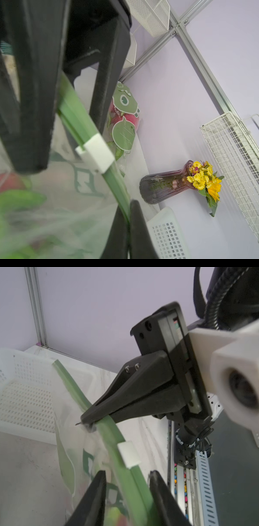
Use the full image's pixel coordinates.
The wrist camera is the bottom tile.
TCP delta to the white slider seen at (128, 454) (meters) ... left: 0.00, then up: 0.02, then back: 0.00
